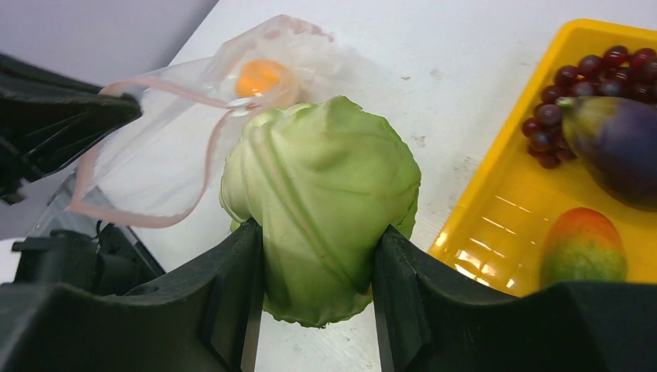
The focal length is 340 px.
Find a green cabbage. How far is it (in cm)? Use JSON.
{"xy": [320, 177], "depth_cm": 11.9}
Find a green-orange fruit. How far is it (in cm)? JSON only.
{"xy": [583, 248], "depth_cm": 26.7}
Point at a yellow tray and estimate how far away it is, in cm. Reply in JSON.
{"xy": [518, 194], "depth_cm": 35.1}
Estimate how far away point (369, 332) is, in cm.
36.2
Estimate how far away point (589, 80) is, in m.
0.325
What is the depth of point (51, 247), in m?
0.389
